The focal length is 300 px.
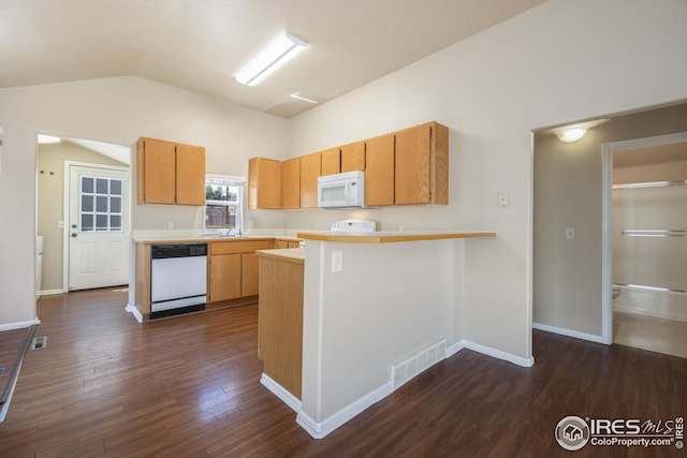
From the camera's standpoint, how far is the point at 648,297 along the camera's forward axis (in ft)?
12.8

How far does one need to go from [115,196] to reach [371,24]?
5.26 meters

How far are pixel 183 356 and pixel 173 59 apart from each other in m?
3.21

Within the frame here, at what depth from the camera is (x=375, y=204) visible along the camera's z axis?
3496mm

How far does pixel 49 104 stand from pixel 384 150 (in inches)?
150

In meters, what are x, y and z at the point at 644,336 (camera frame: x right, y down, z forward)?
(3.14, 1.12, 3.09)

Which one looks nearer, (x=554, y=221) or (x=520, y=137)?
(x=520, y=137)

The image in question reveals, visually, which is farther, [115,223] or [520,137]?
[115,223]

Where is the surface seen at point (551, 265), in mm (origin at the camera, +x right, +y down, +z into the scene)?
(2335, 410, 3326)

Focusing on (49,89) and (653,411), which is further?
(49,89)

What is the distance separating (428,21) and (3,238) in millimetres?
4804

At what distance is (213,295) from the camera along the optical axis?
3887 millimetres

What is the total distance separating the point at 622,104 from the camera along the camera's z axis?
2082mm

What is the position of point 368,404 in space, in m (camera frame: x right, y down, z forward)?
(0.16, 1.13, 1.90)

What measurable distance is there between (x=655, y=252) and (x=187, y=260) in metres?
6.07

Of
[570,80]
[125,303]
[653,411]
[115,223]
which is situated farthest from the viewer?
[115,223]

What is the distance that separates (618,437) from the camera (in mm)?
1666

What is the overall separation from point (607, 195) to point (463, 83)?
1819mm

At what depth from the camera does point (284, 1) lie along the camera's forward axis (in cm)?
240

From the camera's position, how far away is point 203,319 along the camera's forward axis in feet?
11.8

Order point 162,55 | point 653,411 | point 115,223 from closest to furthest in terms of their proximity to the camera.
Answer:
1. point 653,411
2. point 162,55
3. point 115,223

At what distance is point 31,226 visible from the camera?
10.7 feet

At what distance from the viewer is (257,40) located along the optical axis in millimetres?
2941
